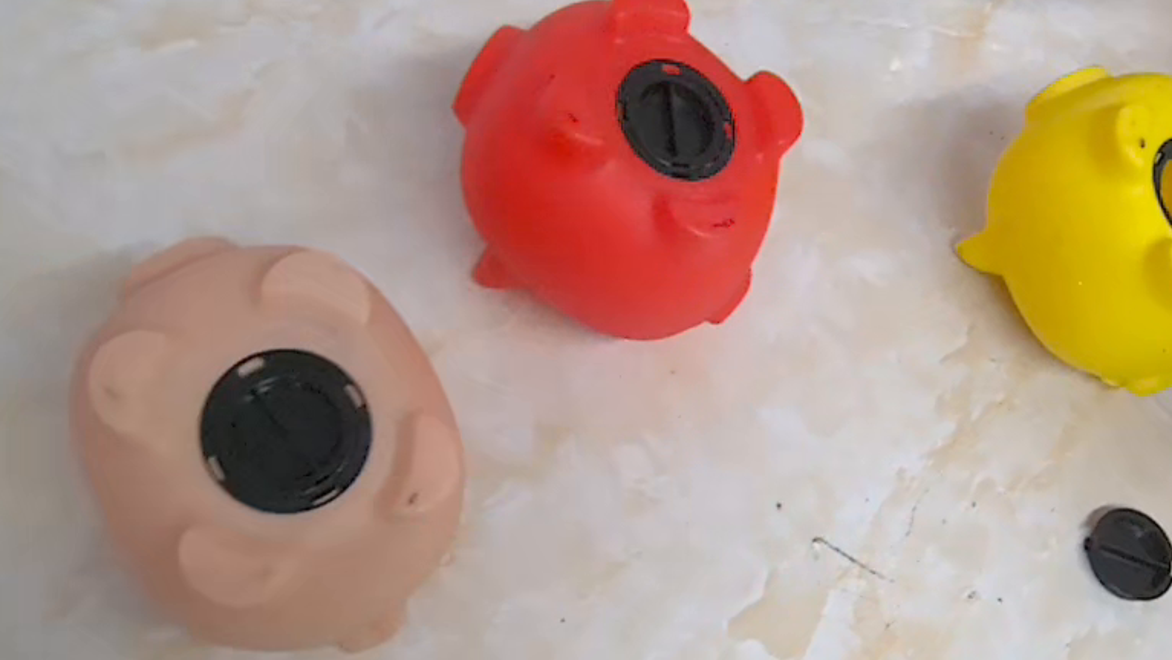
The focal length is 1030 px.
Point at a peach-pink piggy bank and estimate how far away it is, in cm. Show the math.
Pixel: (260, 401)
Edges: (75, 441), (460, 447)
Apparent size = √((460 − 75)² + (447 − 441)²) = 385 px
Real size ≈ 9.8 cm
Distance from the camera = focal length × real size ÷ apparent size = 1030 × 9.8 ÷ 385 = 26.2 cm
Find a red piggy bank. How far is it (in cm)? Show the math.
Pixel: (617, 152)
Edges: (456, 97), (773, 203)
Apparent size = √((773 − 456)² + (203 − 97)²) = 334 px
Real size ≈ 11.7 cm
Distance from the camera = focal length × real size ÷ apparent size = 1030 × 11.7 ÷ 334 = 36.1 cm
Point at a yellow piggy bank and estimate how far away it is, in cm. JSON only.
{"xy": [1137, 241], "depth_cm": 38.1}
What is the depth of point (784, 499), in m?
0.408
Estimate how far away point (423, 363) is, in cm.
31.3
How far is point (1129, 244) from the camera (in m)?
0.383
